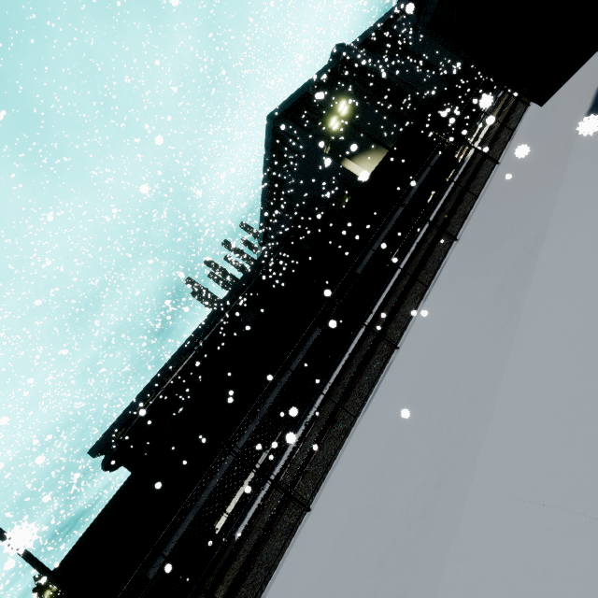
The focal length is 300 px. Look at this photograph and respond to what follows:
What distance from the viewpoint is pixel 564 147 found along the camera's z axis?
23.6ft

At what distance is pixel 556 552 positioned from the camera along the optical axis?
1869mm

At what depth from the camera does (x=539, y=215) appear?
20.1ft

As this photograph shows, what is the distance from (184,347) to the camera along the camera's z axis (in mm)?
28203

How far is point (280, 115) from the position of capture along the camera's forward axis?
2695cm

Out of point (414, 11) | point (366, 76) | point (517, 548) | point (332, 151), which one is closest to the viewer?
point (517, 548)

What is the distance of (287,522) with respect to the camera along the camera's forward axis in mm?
6512

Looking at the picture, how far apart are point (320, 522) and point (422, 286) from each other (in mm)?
6587

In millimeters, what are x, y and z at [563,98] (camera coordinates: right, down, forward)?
(8562, -6478, 9664)

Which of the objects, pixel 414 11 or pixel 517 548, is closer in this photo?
pixel 517 548

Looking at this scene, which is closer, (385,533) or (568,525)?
(568,525)

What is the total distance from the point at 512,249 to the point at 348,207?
34.6 feet

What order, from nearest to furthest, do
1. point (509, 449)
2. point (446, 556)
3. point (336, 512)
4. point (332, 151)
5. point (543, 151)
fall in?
point (509, 449) → point (446, 556) → point (336, 512) → point (543, 151) → point (332, 151)

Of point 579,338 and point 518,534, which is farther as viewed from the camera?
point 579,338

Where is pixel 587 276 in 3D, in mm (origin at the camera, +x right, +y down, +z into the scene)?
(3016, -240, 3129)

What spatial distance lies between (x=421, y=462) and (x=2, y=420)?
762 cm

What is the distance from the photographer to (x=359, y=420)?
6.91 m

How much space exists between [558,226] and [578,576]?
4.19 meters

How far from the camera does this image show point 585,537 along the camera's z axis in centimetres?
179

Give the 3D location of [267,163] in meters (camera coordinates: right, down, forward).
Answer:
(-3.25, -14.11, 31.03)

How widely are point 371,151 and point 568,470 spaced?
30.7m

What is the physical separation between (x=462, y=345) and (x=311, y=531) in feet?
14.2

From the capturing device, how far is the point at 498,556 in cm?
216
